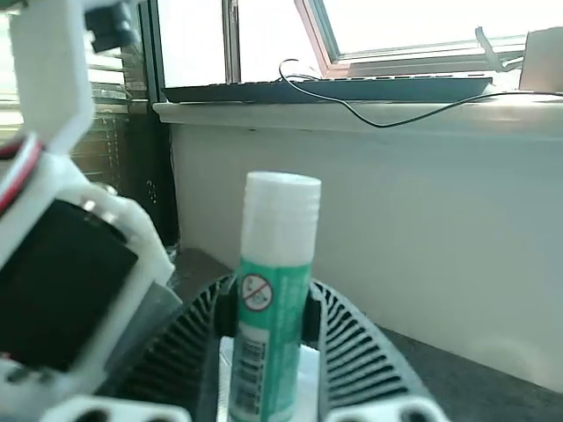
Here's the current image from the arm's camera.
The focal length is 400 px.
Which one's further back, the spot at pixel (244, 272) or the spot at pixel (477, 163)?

The farther one is the spot at pixel (477, 163).

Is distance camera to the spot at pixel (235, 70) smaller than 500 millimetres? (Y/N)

N

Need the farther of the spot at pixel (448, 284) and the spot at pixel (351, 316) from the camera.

The spot at pixel (448, 284) is further away.

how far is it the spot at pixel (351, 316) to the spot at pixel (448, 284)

approx 359 millimetres

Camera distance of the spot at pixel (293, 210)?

That's 105 millimetres.

